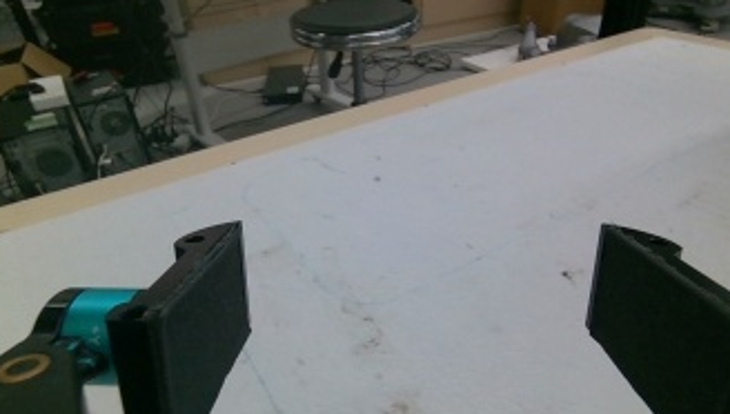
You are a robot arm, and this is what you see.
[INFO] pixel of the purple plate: No purple plate in view
